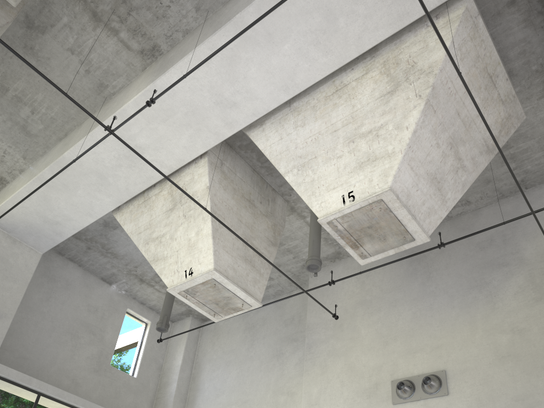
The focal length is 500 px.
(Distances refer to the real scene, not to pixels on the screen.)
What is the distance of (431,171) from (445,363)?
3.71 meters

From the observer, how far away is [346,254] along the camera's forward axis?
37.8 ft

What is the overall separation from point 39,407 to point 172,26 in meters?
26.2

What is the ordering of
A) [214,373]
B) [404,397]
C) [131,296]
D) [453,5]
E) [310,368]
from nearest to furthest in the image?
[453,5], [404,397], [310,368], [214,373], [131,296]

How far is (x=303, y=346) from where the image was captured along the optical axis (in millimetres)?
11355

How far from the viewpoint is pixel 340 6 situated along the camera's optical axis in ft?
22.2

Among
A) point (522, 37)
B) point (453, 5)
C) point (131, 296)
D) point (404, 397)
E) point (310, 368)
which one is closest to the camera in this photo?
point (453, 5)

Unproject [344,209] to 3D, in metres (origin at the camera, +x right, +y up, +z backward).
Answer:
(0.96, -0.07, -6.66)

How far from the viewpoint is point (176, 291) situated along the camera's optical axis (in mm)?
8228

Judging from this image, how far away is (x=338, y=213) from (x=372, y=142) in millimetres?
1024

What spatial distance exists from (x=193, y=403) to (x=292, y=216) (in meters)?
5.87

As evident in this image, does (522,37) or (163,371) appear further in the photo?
(163,371)

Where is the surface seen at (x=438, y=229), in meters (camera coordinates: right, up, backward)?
(3.45, -0.54, -10.41)

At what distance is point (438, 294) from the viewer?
9423 millimetres

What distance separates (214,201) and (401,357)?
4513mm

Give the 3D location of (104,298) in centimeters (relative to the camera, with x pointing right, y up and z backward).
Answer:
(-447, -250, -1306)

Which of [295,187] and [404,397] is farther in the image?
[404,397]

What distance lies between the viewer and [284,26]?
7.01 m

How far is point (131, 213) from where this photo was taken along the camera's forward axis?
31.9ft

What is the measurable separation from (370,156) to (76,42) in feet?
16.5

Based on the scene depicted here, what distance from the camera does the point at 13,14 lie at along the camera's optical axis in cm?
692

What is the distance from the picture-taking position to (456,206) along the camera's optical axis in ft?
33.2

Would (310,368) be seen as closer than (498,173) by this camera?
No
